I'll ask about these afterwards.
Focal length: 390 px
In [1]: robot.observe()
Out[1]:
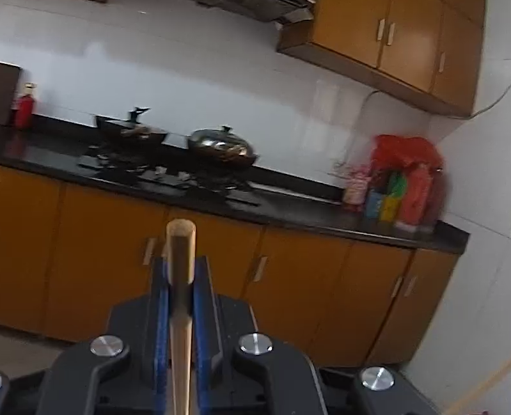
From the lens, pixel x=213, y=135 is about 1.6 metres away.
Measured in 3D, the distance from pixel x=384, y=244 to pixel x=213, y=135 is 0.9 metres.
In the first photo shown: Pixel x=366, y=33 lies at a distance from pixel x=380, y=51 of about 0.1 metres.
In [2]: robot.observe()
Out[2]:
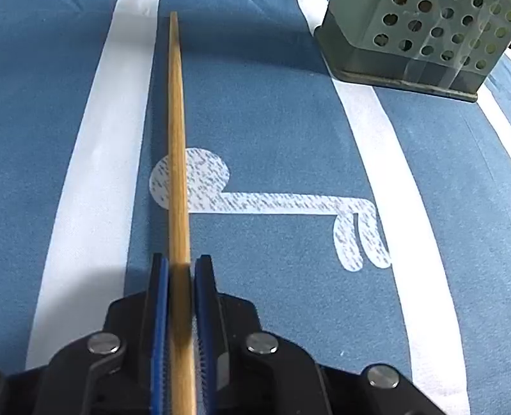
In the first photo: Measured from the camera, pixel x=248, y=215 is 1.5 metres away.
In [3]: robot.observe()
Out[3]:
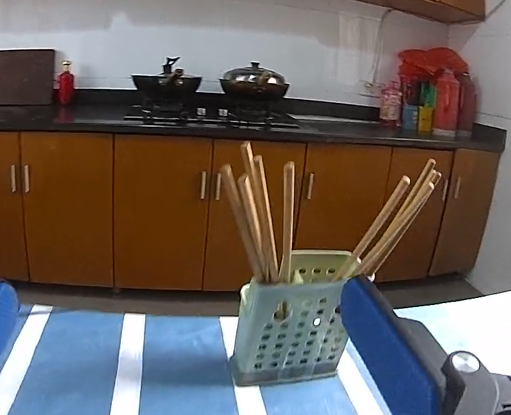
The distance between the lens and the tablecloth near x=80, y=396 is 0.4 metres.
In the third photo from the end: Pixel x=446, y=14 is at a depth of 1.8 metres.
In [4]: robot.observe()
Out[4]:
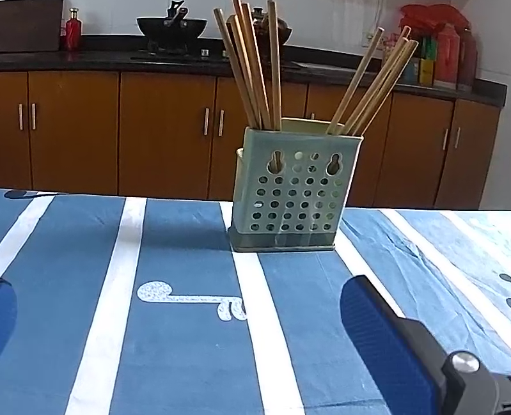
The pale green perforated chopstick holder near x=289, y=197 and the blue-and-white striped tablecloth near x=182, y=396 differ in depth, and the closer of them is the blue-and-white striped tablecloth.
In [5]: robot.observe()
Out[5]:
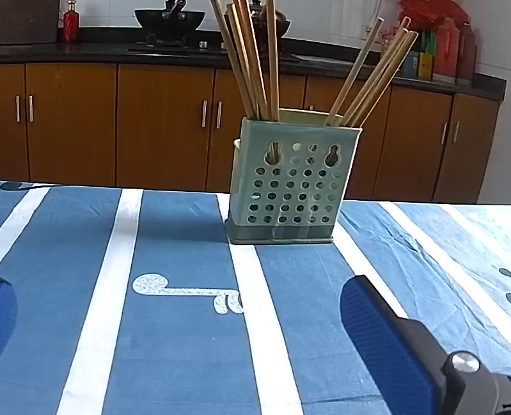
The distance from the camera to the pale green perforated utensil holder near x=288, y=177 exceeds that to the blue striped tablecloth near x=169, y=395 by 0.2 metres.
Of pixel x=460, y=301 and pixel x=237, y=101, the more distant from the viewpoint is pixel x=237, y=101.
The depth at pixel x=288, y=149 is 0.4 metres.
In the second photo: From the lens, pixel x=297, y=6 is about 0.3 metres away.
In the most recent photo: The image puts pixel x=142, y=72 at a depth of 1.4 metres.
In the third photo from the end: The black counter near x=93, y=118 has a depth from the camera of 1.5 metres.
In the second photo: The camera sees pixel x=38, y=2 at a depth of 0.2 metres.
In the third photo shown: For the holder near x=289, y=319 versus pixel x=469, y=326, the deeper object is pixel x=469, y=326.
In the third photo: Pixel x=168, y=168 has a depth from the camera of 1.5 metres.
